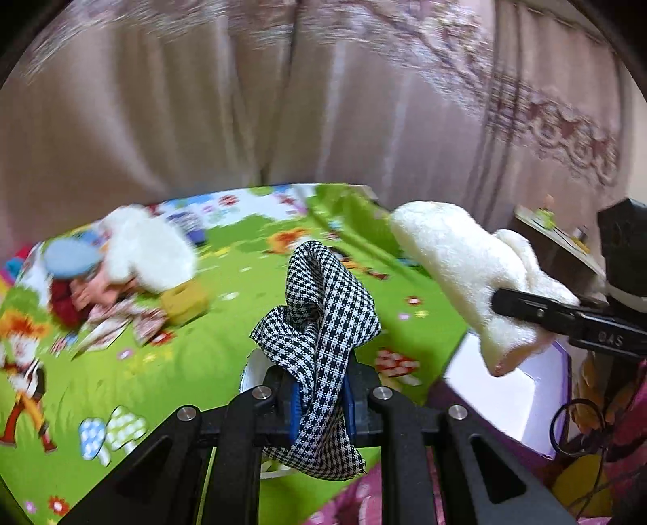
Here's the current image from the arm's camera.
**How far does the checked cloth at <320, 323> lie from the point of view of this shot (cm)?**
10.2

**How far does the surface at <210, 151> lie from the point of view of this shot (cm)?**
49.2

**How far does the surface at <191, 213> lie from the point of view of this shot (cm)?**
53.4

